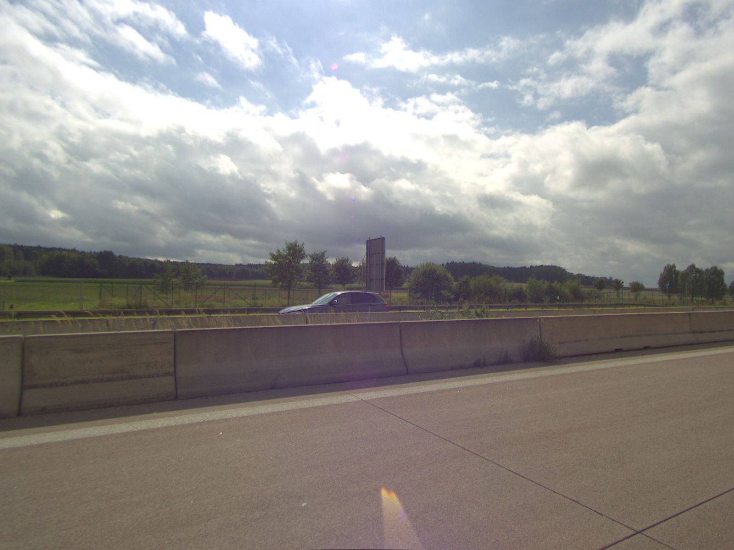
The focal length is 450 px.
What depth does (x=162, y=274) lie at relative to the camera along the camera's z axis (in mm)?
45934

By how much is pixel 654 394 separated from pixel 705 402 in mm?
553

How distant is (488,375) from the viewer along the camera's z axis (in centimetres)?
705

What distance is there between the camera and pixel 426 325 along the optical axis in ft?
25.7

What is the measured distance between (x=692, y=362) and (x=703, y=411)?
13.0ft

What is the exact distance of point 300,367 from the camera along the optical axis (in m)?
6.49

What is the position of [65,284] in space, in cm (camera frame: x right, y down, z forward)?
(-1947, 57, 2897)

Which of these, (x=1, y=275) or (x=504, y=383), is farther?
(x=1, y=275)

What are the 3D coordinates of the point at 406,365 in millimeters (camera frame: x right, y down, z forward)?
(634, 1409, 7336)

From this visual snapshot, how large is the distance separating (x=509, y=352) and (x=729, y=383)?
10.8 feet

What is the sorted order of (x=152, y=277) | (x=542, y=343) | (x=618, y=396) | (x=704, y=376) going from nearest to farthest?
(x=618, y=396), (x=704, y=376), (x=542, y=343), (x=152, y=277)

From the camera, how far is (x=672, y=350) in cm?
1006

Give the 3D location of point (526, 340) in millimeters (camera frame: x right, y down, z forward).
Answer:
(3126, 1235, 8891)

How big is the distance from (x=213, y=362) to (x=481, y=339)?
493cm

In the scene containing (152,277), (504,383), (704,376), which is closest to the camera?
(504,383)

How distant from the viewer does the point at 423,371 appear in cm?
730

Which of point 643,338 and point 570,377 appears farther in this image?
point 643,338

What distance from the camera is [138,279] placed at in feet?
104

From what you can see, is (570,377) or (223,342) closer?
(223,342)

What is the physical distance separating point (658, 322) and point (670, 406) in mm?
7232

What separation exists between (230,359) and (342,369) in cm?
166

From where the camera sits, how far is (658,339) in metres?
11.4

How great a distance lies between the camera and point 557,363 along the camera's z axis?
823 centimetres
